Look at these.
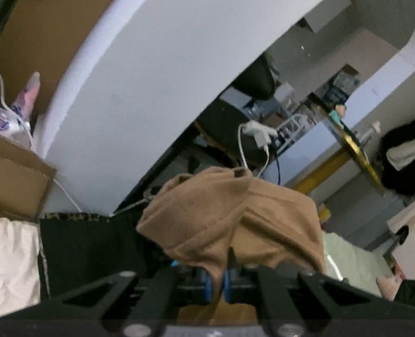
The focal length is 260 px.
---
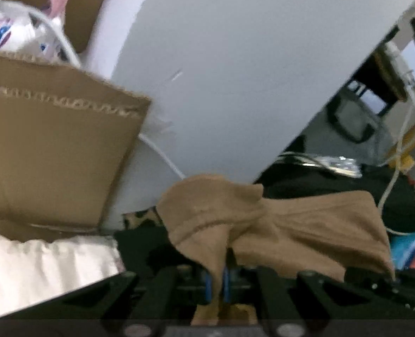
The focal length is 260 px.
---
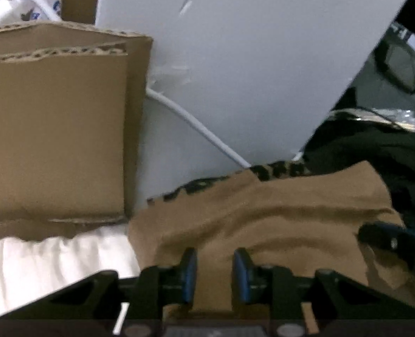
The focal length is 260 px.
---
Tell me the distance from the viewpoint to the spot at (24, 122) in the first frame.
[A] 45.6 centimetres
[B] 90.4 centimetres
[A] 45.6 centimetres

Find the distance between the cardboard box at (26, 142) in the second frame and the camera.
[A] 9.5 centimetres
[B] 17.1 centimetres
[B] 17.1 centimetres

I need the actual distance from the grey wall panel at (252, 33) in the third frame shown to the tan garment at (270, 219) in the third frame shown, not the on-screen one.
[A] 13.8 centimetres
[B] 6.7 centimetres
[A] 13.8 centimetres

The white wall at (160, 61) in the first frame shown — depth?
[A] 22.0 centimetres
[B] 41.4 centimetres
[B] 41.4 centimetres

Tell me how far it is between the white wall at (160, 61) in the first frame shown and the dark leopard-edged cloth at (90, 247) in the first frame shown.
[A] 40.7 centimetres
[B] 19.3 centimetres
[A] 40.7 centimetres

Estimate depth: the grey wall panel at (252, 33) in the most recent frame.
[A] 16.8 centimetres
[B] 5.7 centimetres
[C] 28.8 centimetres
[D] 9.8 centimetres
[A] 16.8 centimetres

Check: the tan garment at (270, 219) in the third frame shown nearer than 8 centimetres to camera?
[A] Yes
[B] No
[B] No

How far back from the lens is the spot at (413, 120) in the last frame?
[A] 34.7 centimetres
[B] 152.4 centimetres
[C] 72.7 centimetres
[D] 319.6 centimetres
[A] 34.7 centimetres

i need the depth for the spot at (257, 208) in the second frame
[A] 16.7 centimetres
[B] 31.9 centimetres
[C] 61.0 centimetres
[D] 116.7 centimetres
[A] 16.7 centimetres

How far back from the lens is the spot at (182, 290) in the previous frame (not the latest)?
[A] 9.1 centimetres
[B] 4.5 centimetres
[A] 9.1 centimetres

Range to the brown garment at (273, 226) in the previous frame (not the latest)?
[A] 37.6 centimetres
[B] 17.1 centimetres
[B] 17.1 centimetres

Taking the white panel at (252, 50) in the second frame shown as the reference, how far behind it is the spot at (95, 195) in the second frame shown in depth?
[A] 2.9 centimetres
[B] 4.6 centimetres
[B] 4.6 centimetres

